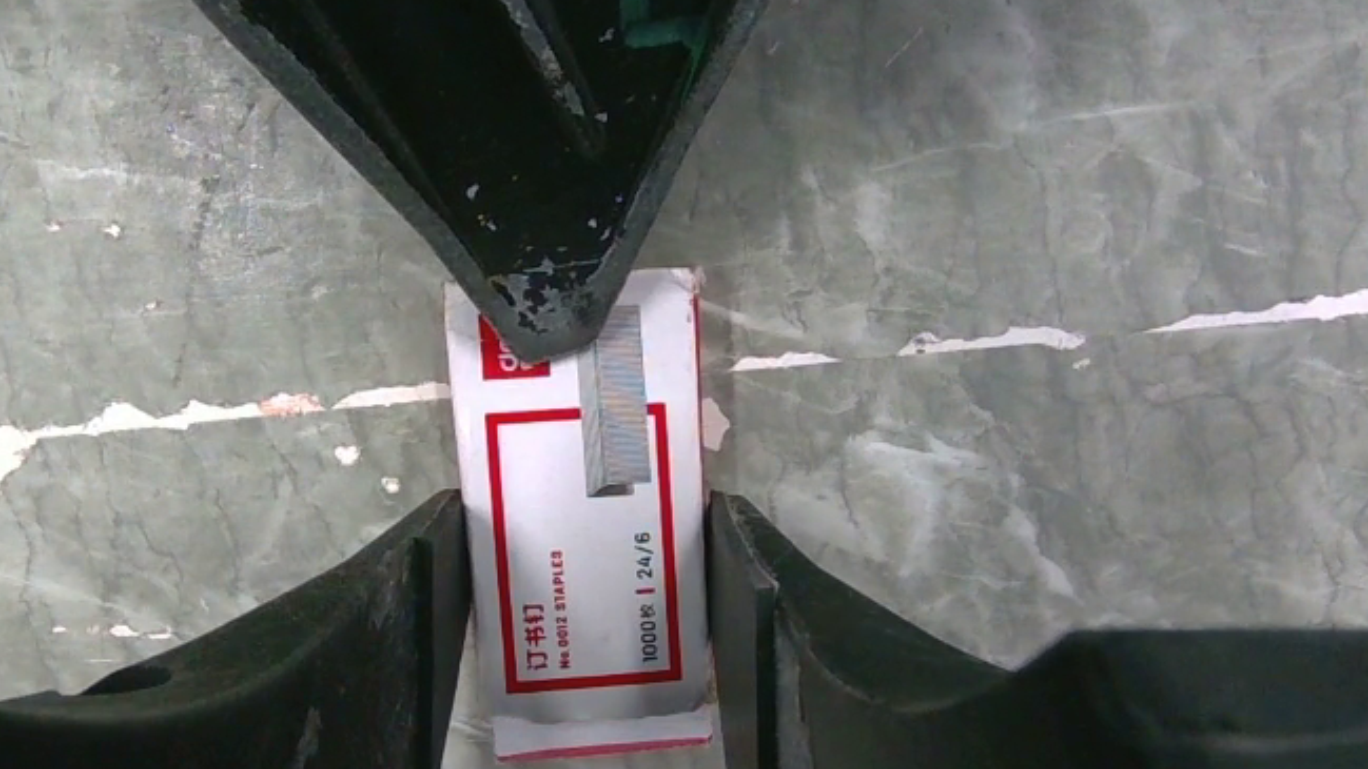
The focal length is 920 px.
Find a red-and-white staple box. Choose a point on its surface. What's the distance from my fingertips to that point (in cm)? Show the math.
Where the fingertips would meet: pixel (588, 515), depth ≈ 14.9 cm
Red-and-white staple box: pixel (595, 531), depth ≈ 13.8 cm
Ahead = object depth − fingertip depth = 13.8 − 14.9 = -1.1 cm
Right of the fingertips ≈ 0.1 cm
Down from the fingertips ≈ 0.1 cm
Distance = √(ahead² + right² + down²) = √((-1.1)² + 0.1² + 0.1²) = 1.1 cm
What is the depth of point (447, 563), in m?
0.128
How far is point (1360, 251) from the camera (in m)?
0.151
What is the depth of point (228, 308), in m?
0.150
